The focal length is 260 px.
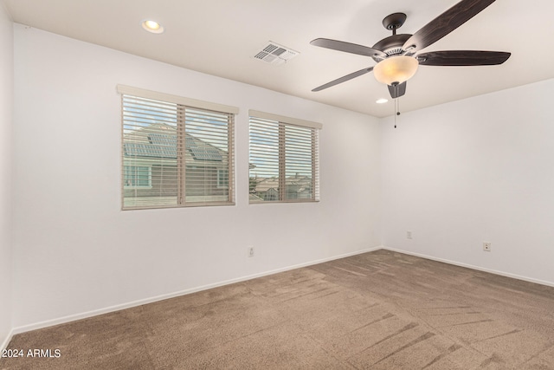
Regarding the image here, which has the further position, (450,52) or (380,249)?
(380,249)

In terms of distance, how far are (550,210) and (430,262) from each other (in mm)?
1568

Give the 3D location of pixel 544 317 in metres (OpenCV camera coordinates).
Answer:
(2.39, 1.19, 2.36)

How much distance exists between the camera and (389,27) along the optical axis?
2055mm

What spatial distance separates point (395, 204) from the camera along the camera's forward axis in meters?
4.81

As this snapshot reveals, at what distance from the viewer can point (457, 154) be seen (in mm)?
3982

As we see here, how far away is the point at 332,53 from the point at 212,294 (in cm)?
278

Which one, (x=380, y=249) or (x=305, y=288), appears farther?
(x=380, y=249)

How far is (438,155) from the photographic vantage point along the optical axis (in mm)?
4207

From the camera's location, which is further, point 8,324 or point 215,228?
point 215,228

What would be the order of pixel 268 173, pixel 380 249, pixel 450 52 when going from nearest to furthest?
pixel 450 52 → pixel 268 173 → pixel 380 249

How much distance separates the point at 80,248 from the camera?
92.4 inches

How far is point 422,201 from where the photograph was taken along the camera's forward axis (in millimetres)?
4395

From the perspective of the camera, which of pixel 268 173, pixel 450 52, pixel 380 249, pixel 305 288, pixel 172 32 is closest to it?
pixel 450 52

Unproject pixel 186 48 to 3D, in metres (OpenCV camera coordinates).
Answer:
(-0.85, -1.29, 2.49)

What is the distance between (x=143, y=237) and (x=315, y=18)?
2.53 m

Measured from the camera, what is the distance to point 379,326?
2203 millimetres

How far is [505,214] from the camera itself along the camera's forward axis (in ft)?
11.6

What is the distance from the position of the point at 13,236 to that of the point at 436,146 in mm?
5219

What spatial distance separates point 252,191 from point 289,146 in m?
0.92

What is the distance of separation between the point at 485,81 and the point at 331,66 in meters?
2.04

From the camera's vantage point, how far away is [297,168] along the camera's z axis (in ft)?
13.0

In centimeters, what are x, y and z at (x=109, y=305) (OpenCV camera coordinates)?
(-157, 112, 246)
